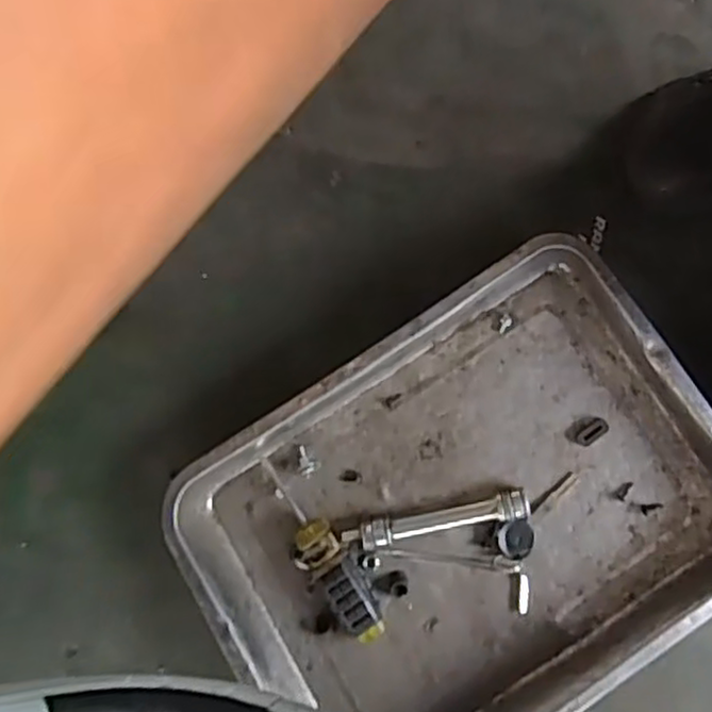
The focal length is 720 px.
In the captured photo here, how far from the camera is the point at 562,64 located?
586 mm

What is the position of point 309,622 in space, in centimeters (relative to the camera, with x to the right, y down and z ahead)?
(-3.2, 19.7, 60.8)

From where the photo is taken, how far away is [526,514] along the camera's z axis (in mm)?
577

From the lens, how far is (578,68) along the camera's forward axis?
58.9 cm

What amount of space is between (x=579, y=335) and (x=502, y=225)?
11.2cm

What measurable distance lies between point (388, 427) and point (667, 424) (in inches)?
8.95

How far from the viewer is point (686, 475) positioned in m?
0.569

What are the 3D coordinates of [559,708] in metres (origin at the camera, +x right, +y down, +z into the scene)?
(0.145, 0.239, 0.539)

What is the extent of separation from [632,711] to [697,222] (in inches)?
15.45

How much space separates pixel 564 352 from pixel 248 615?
319 mm

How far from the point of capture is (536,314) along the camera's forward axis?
0.588 meters

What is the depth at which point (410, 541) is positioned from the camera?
0.591m

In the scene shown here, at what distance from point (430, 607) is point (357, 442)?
5.39 inches

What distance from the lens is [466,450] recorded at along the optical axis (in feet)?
1.963

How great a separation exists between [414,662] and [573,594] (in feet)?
0.430

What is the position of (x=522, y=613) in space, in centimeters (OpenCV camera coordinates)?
(13.0, 19.1, 58.4)

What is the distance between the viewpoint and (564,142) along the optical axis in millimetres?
596

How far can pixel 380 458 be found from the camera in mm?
611
